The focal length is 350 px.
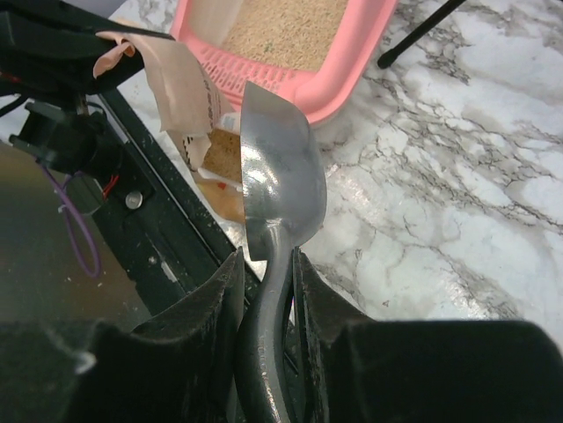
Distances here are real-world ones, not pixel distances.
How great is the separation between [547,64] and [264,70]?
0.35 meters

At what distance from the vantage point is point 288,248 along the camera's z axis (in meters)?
0.15

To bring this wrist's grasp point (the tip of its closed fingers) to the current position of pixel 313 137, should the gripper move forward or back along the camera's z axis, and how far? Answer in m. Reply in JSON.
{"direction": "forward", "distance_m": 0.031}

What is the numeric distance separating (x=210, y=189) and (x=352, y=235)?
19.0cm

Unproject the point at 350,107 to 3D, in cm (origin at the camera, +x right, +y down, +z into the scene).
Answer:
(9.3, -14.8, 48.2)

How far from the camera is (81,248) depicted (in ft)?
1.81

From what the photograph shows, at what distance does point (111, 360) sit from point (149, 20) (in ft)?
2.33

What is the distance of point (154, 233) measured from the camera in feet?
1.72

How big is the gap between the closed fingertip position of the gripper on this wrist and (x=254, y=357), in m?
0.05

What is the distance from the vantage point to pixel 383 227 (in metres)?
0.44

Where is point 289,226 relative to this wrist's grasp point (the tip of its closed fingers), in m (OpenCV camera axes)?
(0.009, -0.014, 0.009)

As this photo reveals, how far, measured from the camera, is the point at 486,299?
0.40m

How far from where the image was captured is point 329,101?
0.40 meters

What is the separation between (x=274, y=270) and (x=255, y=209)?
0.107 feet

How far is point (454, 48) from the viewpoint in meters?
0.46

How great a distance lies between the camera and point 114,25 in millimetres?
265

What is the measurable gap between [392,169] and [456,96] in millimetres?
127

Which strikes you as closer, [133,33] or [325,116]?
[133,33]

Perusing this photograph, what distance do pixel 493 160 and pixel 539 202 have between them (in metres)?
0.07

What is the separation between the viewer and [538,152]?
411 millimetres

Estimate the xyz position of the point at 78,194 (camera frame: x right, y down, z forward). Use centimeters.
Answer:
(-34.4, -3.2, 57.4)

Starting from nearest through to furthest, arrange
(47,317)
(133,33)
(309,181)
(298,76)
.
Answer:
(309,181) < (133,33) < (298,76) < (47,317)

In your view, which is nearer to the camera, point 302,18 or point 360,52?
point 360,52

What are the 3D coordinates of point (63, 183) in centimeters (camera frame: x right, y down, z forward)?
(-37.6, -5.1, 58.4)

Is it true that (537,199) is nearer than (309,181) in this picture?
No

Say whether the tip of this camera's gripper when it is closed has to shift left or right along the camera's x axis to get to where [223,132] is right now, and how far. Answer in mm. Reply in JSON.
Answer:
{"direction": "left", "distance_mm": 48}

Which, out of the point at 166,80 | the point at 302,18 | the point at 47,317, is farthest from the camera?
the point at 47,317
